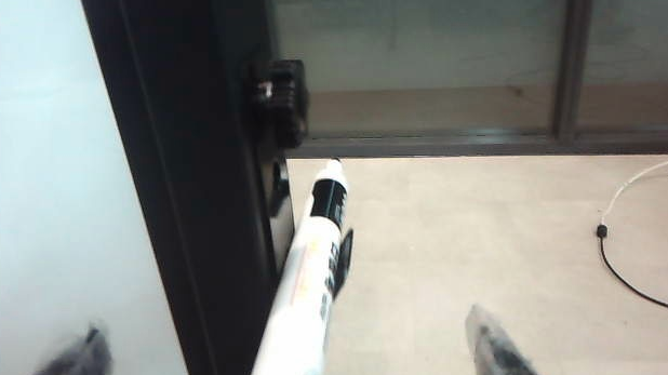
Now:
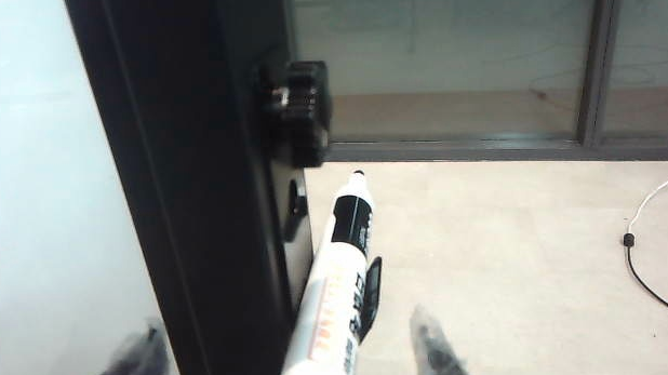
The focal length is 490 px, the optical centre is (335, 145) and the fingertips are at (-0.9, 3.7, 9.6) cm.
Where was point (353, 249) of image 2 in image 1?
[329, 222]
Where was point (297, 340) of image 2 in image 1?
[281, 294]
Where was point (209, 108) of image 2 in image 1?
[207, 98]
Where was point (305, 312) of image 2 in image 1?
[287, 272]
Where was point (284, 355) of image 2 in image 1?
[271, 309]
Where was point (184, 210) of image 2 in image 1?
[186, 185]
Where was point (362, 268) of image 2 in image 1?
[336, 238]
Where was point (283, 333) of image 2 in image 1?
[269, 291]
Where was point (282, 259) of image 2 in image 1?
[268, 232]
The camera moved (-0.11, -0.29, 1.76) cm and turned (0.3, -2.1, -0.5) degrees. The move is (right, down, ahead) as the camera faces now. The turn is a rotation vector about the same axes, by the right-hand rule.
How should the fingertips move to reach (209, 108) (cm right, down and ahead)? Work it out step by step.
Match in image 1: (207, 98)
Lens distortion: small
With the camera's turn undone = (207, 98) rotated by (-0.3, 2.1, 0.5) degrees = (226, 100)
Disparity in x = 226 - 209 = 17 px
Pixels from centre = 226 - 335 = -109 px
Depth = (focal length * move right - pixels from centre * move ahead) / disparity = (490 * (-0.11) - (-109) * 1.76) / 17 = (-53.9 - (-191.84)) / 17 = 137.94 / 17 = 8.1 cm
Right of the camera = (x - centre x) * depth / focal length = (209 - 335) * 8.1 / 490 = -2.1 cm
Down from the camera = (y - centre y) * depth / focal length = (108 - 145) * 8.1 / 490 = -0.6 cm
From the fingertips = (right, down, depth) - fingertips = (-2.1, -0.6, 8.1) - (-0.9, 3.7, 9.6) = (-1.2, -4.3, -1.5) cm
Between the fingers? no
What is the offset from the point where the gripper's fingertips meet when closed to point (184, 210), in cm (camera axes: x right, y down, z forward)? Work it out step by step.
Match in image 1: (186, 185)
Lens distortion: small
With the camera's turn undone = (186, 185) rotated by (-0.3, 2.1, 0.5) degrees = (205, 186)
Disparity in y = 186 - 210 = -24 px
Pixels from centre = 186 - 145 = 41 px
Depth = (focal length * move down - pixels from centre * move ahead) / disparity = (490 * (-0.29) - 41 * 1.76) / (-24) = (-142.1 - 72.16) / (-24) = -214.26 / (-24) = 8.9 cm
Right of the camera = (x - centre x) * depth / focal length = (184 - 335) * 8.9 / 490 = -2.7 cm
Down from the camera = (y - centre y) * depth / focal length = (210 - 145) * 8.9 / 490 = 1.2 cm
From the fingertips = (right, down, depth) - fingertips = (-2.7, 1.2, 8.9) - (-0.9, 3.7, 9.6) = (-1.8, -2.5, -0.7) cm
Between the fingers? no
